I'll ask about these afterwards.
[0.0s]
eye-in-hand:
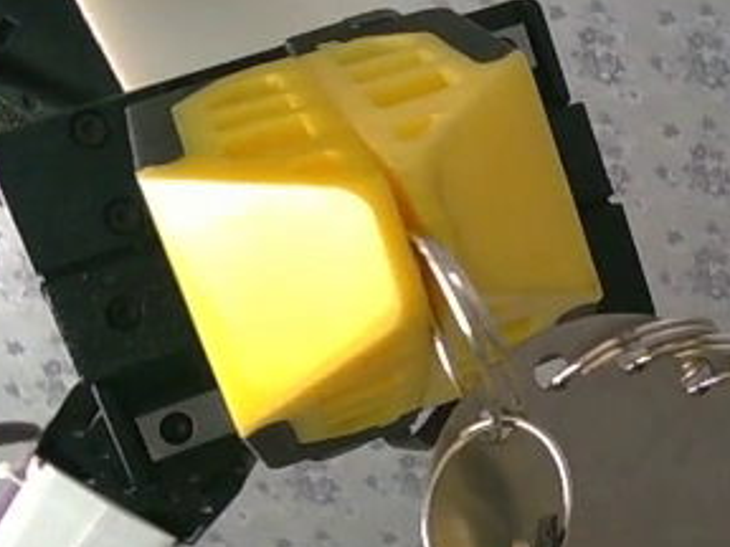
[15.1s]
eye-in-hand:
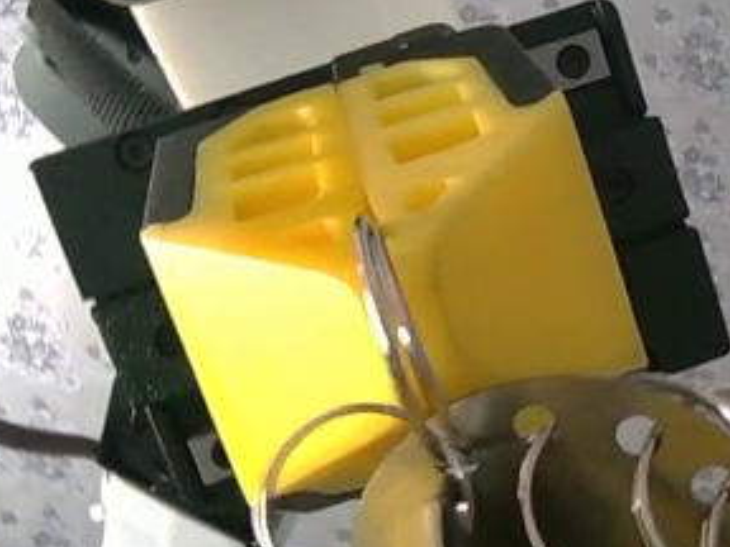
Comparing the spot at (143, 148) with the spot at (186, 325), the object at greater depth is the spot at (143, 148).
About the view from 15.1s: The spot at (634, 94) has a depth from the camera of 0.172 m.
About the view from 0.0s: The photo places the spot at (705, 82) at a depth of 0.763 m.
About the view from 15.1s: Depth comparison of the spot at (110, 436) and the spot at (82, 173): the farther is the spot at (110, 436).
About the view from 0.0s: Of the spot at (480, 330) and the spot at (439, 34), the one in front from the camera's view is the spot at (480, 330).
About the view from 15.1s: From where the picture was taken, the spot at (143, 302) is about 0.171 m away.
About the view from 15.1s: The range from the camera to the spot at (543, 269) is 0.102 m.
